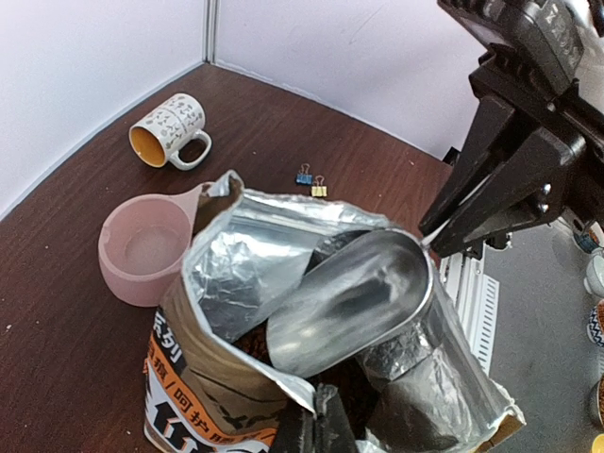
The depth of the spot at (x=486, y=346) is 435 mm.
The straight-line distance between the spot at (x=307, y=239) and the spot at (x=579, y=169) is 140 mm.
Taking depth into account, the spot at (x=486, y=346) and the spot at (x=249, y=162) are 514 mm apart.
From where the picture was taken, the spot at (x=579, y=169) is about 108 mm away.
The depth of the spot at (x=249, y=162) is 555 mm.
The image puts the spot at (x=578, y=251) at a depth of 624 mm.
